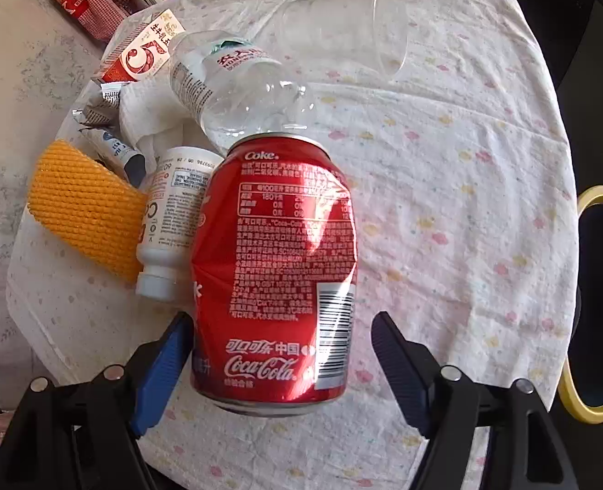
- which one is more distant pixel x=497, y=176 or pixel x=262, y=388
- Pixel x=497, y=176
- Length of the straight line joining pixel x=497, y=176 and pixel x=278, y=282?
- Approx. 14.8 centimetres
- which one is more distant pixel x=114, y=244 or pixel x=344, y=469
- Pixel x=114, y=244
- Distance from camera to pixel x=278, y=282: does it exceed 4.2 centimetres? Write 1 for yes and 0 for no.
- 1
